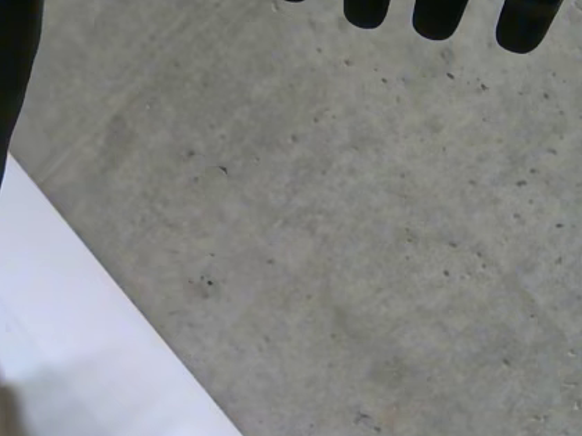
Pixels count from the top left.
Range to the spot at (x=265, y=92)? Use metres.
0.551
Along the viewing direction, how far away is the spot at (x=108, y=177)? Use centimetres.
57.7
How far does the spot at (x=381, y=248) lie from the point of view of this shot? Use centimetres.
53.6
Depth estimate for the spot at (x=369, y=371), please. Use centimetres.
53.9
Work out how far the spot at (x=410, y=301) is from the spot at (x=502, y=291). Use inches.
3.3
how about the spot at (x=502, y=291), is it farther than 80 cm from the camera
no
